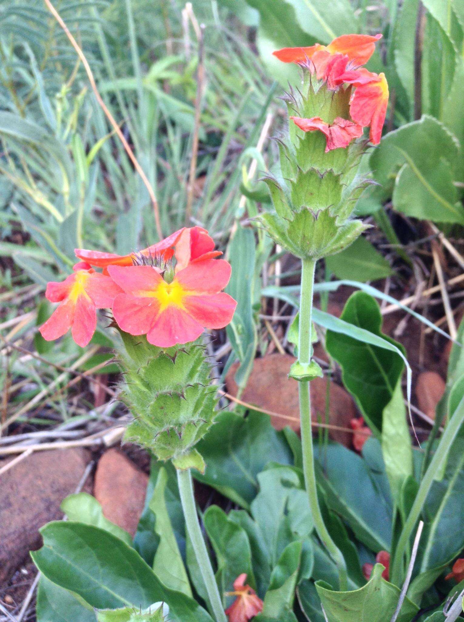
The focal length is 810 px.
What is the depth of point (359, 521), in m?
0.24
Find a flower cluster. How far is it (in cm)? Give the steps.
Pixel: (325, 147)
Edge pixels: (303, 258), (348, 35)
Span in pixels = √((348 − 303)² + (258 − 35)²) = 227 px
True span ≈ 4.8 cm
Distance = focal length × true span ÷ span in pixels = 810 × 4.8 ÷ 227 = 17.1 cm
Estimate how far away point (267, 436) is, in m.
0.25
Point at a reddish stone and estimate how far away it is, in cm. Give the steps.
Pixel: (286, 396)
Edge pixels: (229, 370), (351, 418)
Span in pixels = √((351 − 229)² + (418 − 370)²) = 131 px
True span ≈ 4.4 cm
Distance = focal length × true span ÷ span in pixels = 810 × 4.4 ÷ 131 = 27.2 cm
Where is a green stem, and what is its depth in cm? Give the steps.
Pixel: (305, 418)
Edge pixels: (303, 259), (343, 590)
Span in pixels = √((343 − 303)² + (590 − 259)²) = 333 px
True span ≈ 7.7 cm
Distance = focal length × true span ÷ span in pixels = 810 × 7.7 ÷ 333 = 18.7 cm
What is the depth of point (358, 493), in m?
0.24
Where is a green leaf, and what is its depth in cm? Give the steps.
Pixel: (244, 302)
Edge pixels: (241, 227), (243, 386)
Span in pixels = √((243 − 241)² + (386 − 227)²) = 159 px
True span ≈ 5.0 cm
Distance = focal length × true span ÷ span in pixels = 810 × 5.0 ÷ 159 = 25.5 cm
